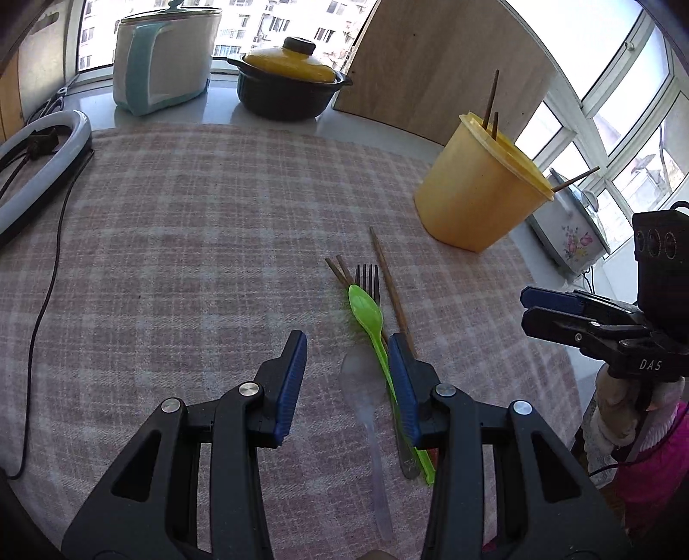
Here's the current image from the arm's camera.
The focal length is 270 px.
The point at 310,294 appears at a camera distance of 21 centimetres.
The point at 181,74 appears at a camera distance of 23 centimetres.
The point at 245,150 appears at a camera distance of 27 centimetres.
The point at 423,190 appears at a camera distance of 32 centimetres.
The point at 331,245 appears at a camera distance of 24 centimetres.
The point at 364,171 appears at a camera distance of 33 centimetres.
